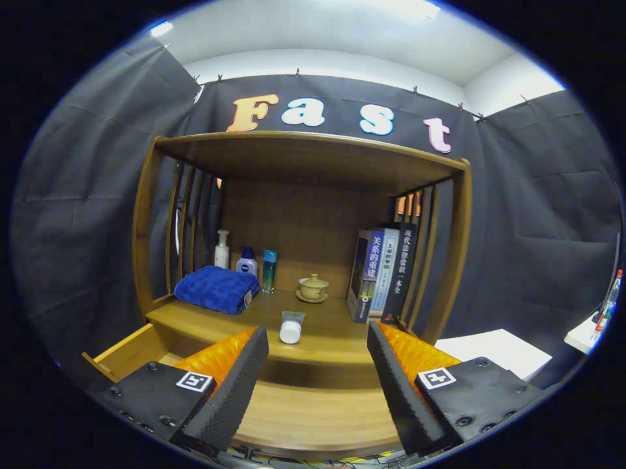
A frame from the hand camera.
Prompt: Compute the depth of the saucer in camera coordinates. Report lengths in centimetres. It may not be in the frame, in which case answer None.
Response: 55.8

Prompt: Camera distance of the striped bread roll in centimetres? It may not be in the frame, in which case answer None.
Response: None

Prompt: Point to a folded blue towel, then give the depth in centimetres. It may not be in the frame, in which case answer None.
Response: [217, 288], 44.6 cm

Prompt: Point to the small white tube, then give the depth in centimetres. It may not be in the frame, in which case answer None.
Response: [291, 327], 34.2 cm

